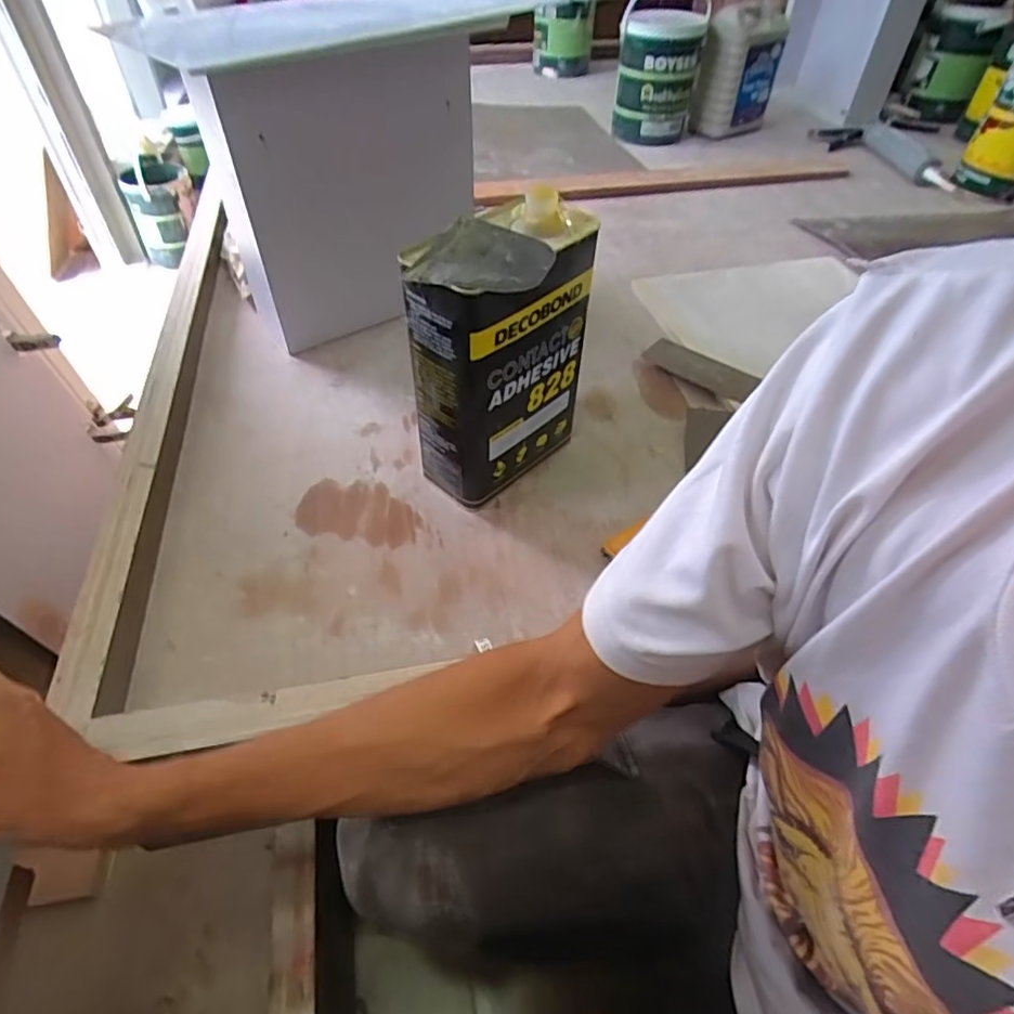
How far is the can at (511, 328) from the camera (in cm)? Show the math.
Edge pixels: (495, 207), (523, 475)
Real size ≈ 25.4 cm
Apparent size = √((523 − 495)² + (475 − 207)²) = 269 px
Focal length ≈ 600 px
Depth = focal length × real size / apparent size = 600 × 25.4 / 269 = 56.7 cm
